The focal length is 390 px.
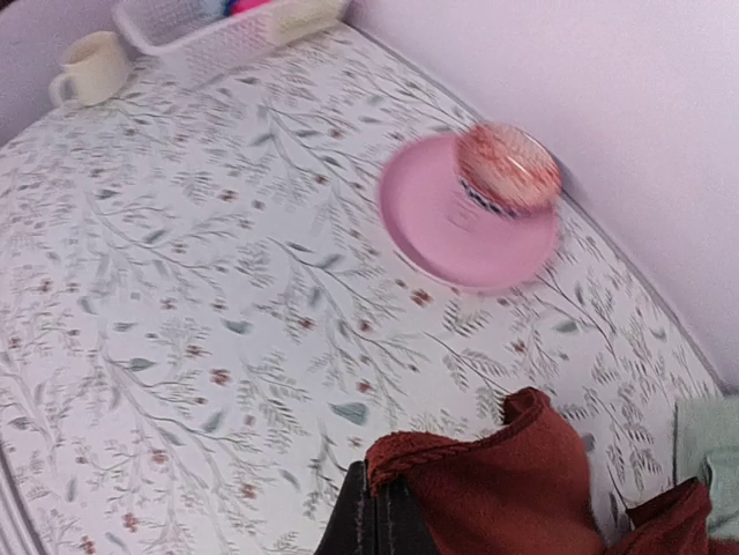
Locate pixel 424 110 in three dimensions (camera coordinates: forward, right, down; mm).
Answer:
(465, 67, -207)

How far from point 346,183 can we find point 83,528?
0.442m

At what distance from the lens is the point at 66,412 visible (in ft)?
0.937

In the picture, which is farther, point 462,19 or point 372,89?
point 372,89

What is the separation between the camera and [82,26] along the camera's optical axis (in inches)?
18.03

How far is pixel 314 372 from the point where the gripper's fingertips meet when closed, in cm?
24.0

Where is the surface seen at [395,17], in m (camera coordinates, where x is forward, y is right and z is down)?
(0.488, 0.035, -0.373)

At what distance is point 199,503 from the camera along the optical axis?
27.0 centimetres

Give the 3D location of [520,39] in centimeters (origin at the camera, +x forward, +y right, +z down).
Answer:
(36.6, 16.7, -26.3)

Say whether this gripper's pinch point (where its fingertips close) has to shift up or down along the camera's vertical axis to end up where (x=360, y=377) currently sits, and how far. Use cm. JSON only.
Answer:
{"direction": "down", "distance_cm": 3.5}

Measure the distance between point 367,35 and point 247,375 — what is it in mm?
517

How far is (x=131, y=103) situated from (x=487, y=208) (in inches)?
19.67

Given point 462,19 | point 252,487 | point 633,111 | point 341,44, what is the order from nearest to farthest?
point 252,487
point 633,111
point 462,19
point 341,44

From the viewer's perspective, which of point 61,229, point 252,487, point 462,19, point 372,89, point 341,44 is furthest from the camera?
point 341,44

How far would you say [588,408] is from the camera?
324 mm

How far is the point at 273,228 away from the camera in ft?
1.250

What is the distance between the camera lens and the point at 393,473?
0.268 ft

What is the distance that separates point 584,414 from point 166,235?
1.488 ft

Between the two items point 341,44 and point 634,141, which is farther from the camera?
point 341,44

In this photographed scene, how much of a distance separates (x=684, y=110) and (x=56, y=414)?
66.8 cm

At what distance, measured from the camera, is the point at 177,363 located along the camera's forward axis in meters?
0.319

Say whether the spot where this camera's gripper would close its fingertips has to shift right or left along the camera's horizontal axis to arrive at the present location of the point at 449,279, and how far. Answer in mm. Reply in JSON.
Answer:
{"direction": "right", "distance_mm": 73}

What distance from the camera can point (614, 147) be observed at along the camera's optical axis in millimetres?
356

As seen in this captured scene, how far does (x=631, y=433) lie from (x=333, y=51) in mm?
610

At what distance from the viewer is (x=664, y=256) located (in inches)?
14.68

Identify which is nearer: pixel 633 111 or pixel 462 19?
pixel 633 111

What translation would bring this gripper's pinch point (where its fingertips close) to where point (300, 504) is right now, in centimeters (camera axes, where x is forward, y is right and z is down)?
(18.6, -5.9, 13.4)
